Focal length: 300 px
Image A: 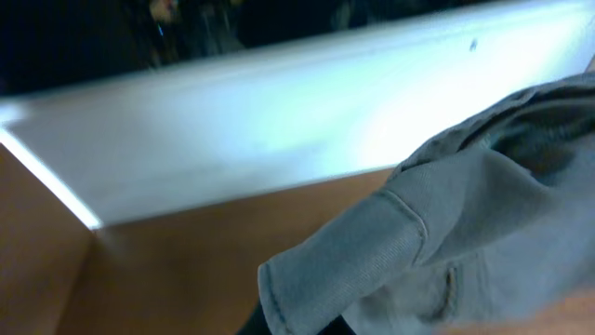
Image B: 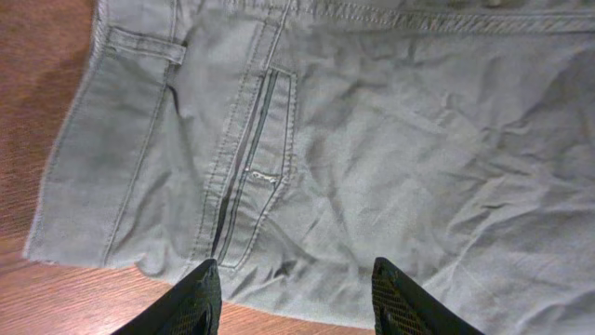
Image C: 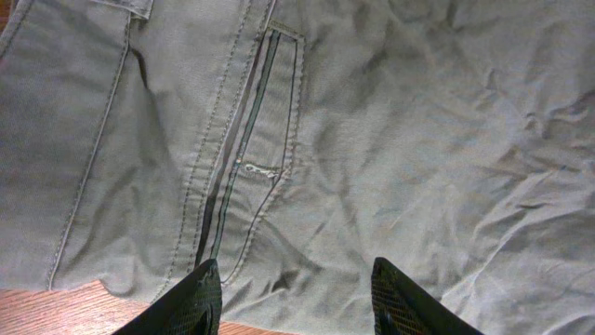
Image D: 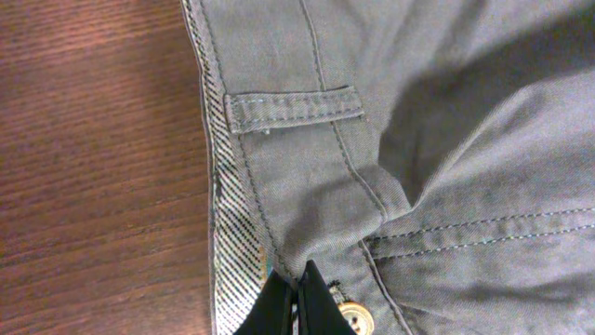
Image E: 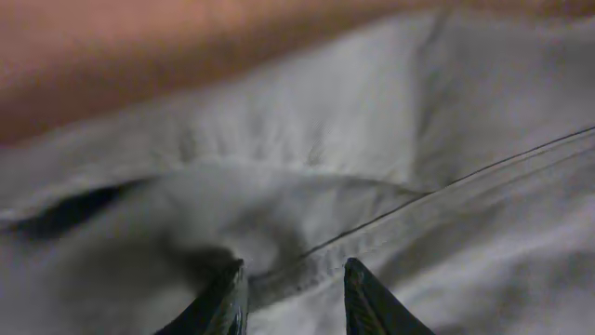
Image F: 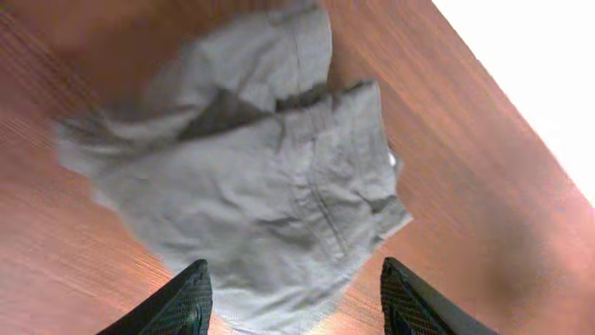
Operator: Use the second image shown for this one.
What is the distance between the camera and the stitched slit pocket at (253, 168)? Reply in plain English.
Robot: It's about 190 millimetres away.
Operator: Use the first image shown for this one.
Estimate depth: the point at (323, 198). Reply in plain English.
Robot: I'd say 843 millimetres.
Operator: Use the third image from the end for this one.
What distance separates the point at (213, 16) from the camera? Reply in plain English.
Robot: Estimated at 125 millimetres.
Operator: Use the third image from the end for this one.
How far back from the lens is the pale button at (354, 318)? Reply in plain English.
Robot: It's 120 millimetres away.
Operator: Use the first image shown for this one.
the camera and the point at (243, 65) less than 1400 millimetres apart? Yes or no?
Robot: Yes.
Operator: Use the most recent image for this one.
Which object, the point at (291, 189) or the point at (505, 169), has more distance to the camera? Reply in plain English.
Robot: The point at (505, 169) is the farther one.
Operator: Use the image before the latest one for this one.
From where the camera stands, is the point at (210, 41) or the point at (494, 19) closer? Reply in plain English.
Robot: It's the point at (210, 41).
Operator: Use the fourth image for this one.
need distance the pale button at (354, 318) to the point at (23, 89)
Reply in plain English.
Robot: roughly 162 millimetres
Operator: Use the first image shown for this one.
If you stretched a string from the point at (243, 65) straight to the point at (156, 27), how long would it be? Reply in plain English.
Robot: Straight line: 199 millimetres.
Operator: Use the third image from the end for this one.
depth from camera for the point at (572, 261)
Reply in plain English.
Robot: It's roughly 136 millimetres from the lens.
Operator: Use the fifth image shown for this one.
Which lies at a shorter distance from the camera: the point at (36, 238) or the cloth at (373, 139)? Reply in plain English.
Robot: Pretty sure it's the point at (36, 238).
